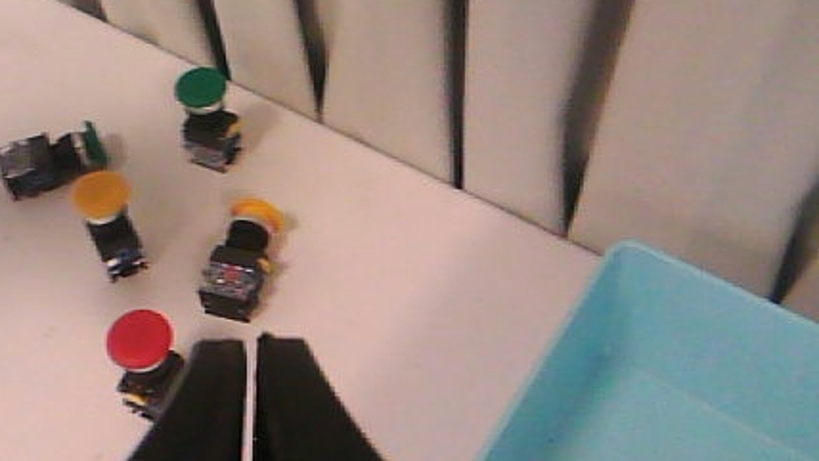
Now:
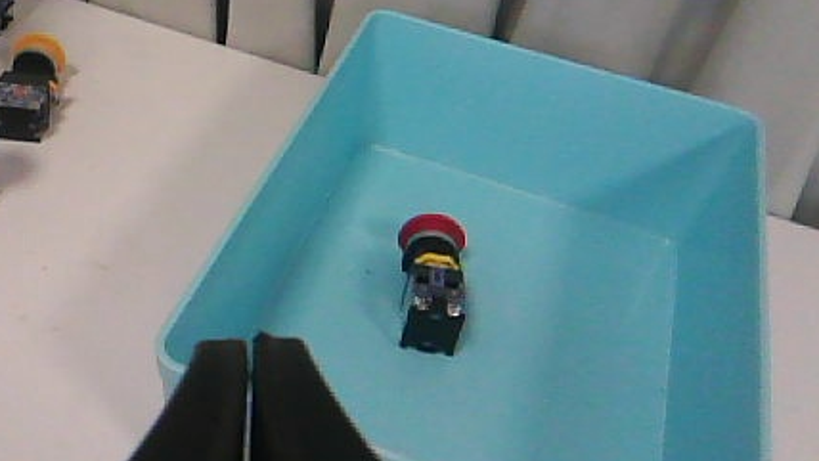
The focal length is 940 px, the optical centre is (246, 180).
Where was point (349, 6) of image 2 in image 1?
[602, 190]
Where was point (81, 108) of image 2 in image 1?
[296, 275]
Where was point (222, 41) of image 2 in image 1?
[459, 184]
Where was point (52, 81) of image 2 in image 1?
[263, 257]
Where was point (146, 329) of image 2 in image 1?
out of view
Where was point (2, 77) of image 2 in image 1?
[215, 253]
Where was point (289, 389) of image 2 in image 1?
on the gripper
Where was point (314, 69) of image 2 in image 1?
[562, 231]
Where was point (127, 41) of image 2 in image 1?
[354, 180]
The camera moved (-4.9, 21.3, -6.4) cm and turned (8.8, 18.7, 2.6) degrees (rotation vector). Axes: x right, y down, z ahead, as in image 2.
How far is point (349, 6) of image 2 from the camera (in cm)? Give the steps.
Match in image 1: (602, 190)
Lens distortion: small
Without the rotation = (602, 190) rotated by (-8.8, -18.7, -2.6) degrees = (285, 323)
Shift in y = 323 - 6 = 317 px
Pixels from centre = 323 - 180 = 143 px
Depth = (focal length * move down - pixels from centre * move ahead) / shift = (940 * 21.3 - 143 * (-6.4)) / 317 = (20022 - (-915.2)) / 317 = 20937.2 / 317 = 66.0 cm
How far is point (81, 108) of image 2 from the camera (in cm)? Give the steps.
Match in image 1: (296, 275)
Lens distortion: small
Without the rotation = (296, 275) rotated by (-8.8, -18.7, -2.6) degrees = (-13, 437)
Shift in y = 437 - 108 = 329 px
Pixels from centre = 437 - 180 = 257 px
Depth = (focal length * move down - pixels from centre * move ahead) / shift = (940 * 21.3 - 257 * (-6.4)) / 329 = (20022 - (-1644.8)) / 329 = 21666.8 / 329 = 65.9 cm
